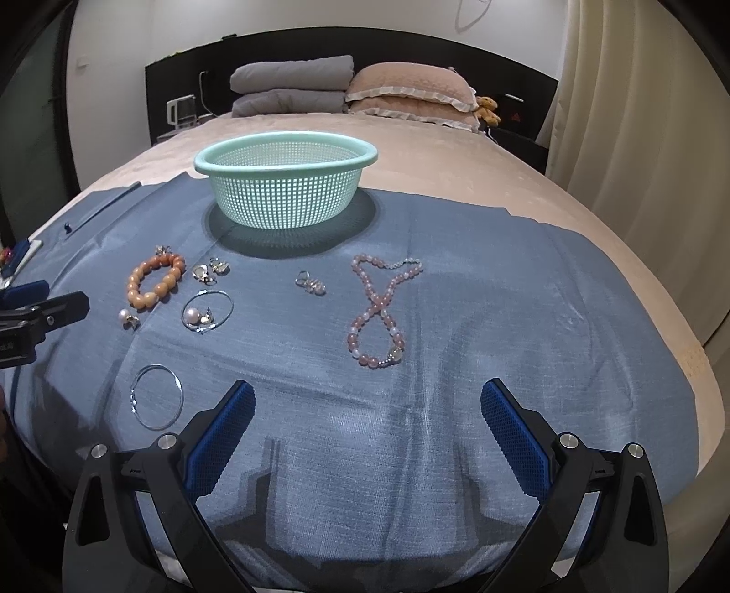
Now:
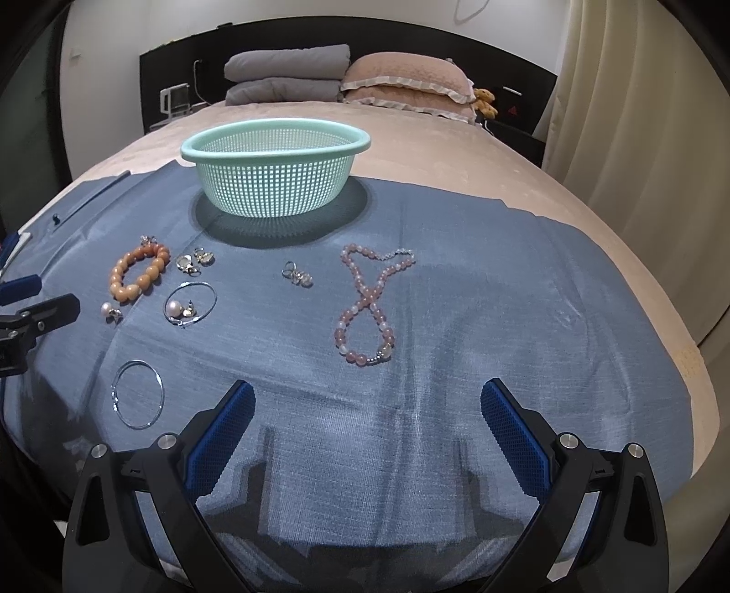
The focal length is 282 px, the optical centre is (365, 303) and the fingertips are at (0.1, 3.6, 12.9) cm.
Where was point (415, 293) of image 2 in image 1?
[424, 299]
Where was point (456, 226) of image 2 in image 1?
[461, 235]
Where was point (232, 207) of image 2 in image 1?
[245, 218]
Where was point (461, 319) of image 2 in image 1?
[467, 323]
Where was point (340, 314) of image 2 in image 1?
[352, 320]
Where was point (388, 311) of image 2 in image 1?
[398, 317]
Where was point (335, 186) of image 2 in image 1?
[344, 198]
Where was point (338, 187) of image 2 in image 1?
[347, 199]
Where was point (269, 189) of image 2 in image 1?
[281, 202]
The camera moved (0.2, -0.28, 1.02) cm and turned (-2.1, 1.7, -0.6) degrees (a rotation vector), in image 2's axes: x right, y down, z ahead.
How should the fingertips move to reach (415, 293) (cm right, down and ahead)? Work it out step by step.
In image 1: (424, 299)
Lens distortion: small
Without the rotation = (424, 299) rotated by (2.1, -1.7, 0.6) degrees = (415, 289)
Shift in y = 289 - 293 = -4 px, too small to triangulate
Estimated depth ≈ 21.0 cm
Right of the camera = (x - centre x) · depth / focal length = (415 - 365) · 21.0 / 282 = 3.7 cm
Down from the camera = (y - centre y) · depth / focal length = (293 - 303) · 21.0 / 282 = -0.7 cm
Offset = (right, down, depth) - fingertips = (3.7, -0.7, 21.0) - (0.1, 3.6, 12.9) = (3.6, -4.3, 8.1) cm
Between the fingers? no
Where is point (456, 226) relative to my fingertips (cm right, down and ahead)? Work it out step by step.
In image 1: (461, 235)
Lens distortion: small
Without the rotation = (461, 235) rotated by (2.1, -1.7, 0.6) degrees = (453, 226)
Shift in x = 453 - 456 = -3 px, too small to triangulate
Estimated depth ≈ 28.9 cm
Right of the camera ≈ 10.0 cm
Down from the camera ≈ -8.4 cm
Offset = (right, down, depth) - fingertips = (10.0, -8.4, 28.9) - (0.1, 3.6, 12.9) = (9.9, -12.0, 16.0) cm
Between the fingers? no
